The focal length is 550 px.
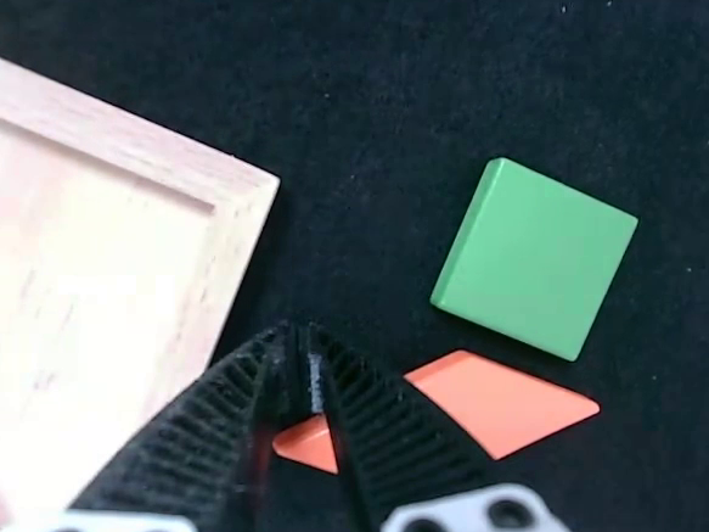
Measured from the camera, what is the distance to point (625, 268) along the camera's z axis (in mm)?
137

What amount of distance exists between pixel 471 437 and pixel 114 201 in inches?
3.41

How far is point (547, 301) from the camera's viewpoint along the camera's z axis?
4.95 inches

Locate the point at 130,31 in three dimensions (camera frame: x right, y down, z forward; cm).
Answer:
(-4.7, -4.9, 11.6)

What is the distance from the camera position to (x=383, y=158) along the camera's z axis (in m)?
0.126

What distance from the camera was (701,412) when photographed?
0.473ft

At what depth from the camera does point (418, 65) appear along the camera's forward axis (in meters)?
0.125

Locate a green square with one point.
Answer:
(534, 257)

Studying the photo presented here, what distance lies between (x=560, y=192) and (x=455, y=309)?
0.035 meters

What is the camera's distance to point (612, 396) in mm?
140

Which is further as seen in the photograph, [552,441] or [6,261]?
[552,441]

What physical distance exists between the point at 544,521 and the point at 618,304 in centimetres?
7.7

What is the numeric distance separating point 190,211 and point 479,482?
0.080 m

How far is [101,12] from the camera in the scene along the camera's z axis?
0.115 meters

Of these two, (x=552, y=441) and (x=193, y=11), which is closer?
(x=193, y=11)

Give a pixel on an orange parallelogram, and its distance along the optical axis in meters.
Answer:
[501,403], 0.127 meters

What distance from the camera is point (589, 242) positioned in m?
0.126

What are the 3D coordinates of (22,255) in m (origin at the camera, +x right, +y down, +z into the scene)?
(-0.071, -0.002, 0.117)
